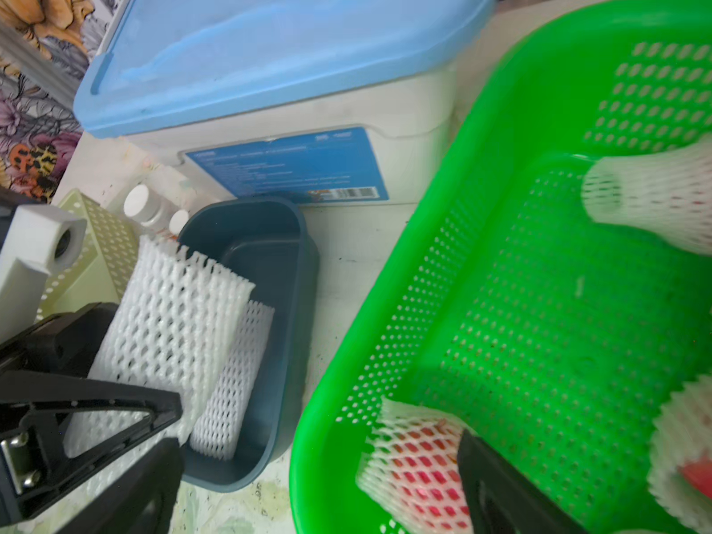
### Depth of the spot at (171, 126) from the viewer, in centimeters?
22cm

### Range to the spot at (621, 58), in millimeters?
231mm

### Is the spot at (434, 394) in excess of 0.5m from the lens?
No

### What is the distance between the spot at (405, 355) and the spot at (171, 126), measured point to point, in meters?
0.25m

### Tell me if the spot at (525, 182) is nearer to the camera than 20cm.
No

